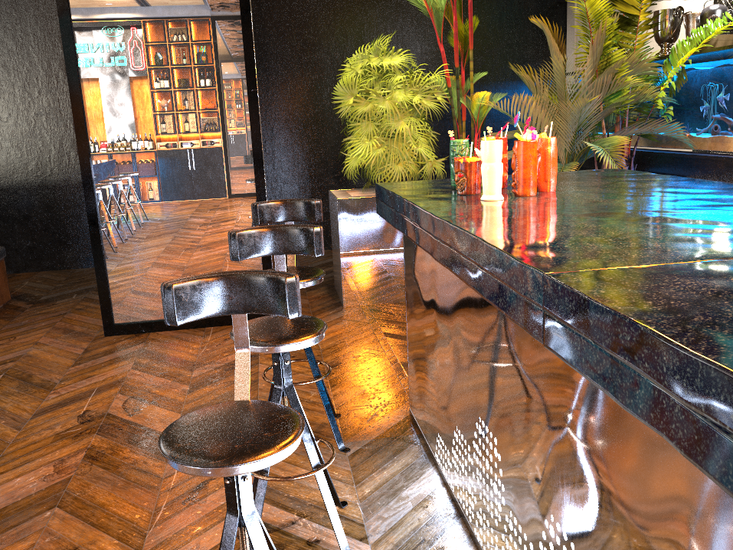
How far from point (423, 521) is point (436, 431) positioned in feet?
1.41

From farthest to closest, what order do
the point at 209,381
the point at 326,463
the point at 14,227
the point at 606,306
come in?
the point at 14,227 > the point at 209,381 > the point at 326,463 > the point at 606,306

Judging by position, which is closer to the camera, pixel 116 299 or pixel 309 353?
pixel 309 353

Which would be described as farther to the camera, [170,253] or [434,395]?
[170,253]

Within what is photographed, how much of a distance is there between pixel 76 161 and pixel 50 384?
12.8ft

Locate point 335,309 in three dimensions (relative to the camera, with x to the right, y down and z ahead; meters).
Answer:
(-0.25, 0.28, 5.39)

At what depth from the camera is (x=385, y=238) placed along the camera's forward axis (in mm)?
5388

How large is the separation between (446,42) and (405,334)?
4234 millimetres

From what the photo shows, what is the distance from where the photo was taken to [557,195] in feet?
7.84

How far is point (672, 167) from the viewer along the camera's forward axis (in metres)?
5.75

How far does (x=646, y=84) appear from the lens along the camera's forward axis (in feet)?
18.4

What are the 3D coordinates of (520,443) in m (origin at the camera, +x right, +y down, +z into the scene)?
(0.41, 0.45, 1.82)

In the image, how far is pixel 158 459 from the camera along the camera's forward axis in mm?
3098

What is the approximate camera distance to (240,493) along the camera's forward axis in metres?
1.53

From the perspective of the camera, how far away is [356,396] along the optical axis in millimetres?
3683

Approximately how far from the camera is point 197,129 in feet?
15.8

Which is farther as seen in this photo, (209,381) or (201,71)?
(201,71)

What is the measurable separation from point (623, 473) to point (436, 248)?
0.98 m

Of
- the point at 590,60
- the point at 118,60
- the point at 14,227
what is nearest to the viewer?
the point at 118,60

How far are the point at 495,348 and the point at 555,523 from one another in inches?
20.6

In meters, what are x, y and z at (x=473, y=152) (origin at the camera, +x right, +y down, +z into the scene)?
(0.88, -1.01, 5.58)

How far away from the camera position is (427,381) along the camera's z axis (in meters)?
2.95

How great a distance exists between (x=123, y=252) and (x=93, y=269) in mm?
2862
